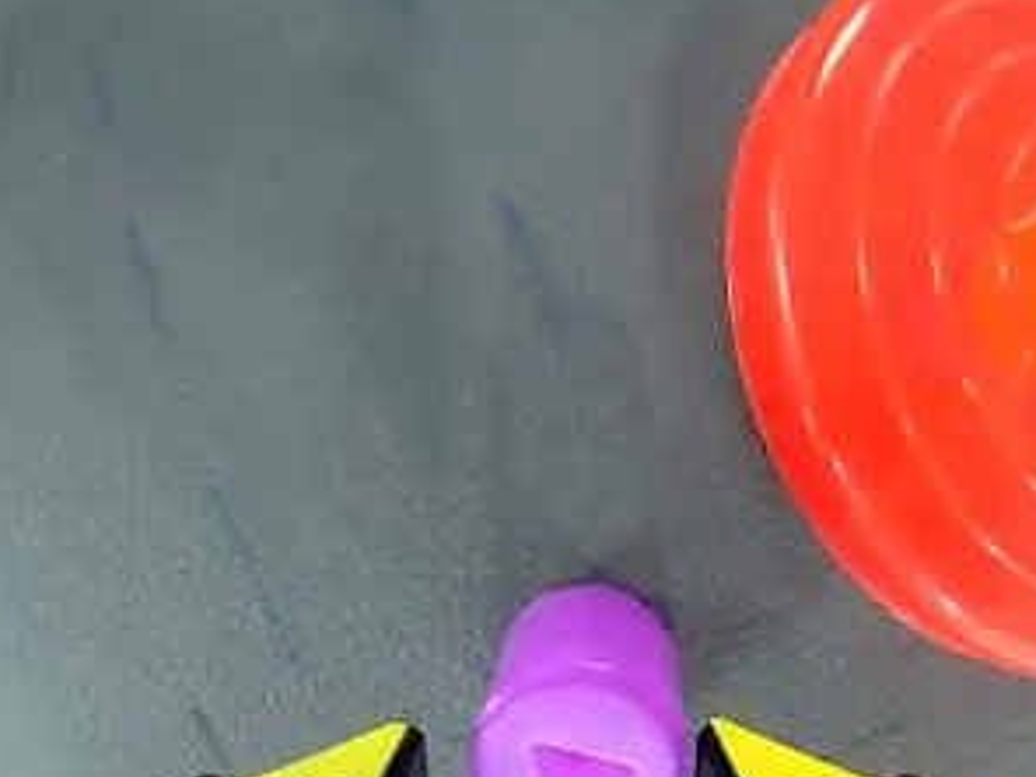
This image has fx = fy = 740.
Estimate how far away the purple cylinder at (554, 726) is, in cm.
10.8
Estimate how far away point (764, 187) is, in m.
0.128
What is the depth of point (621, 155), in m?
0.143
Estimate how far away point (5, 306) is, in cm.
15.4
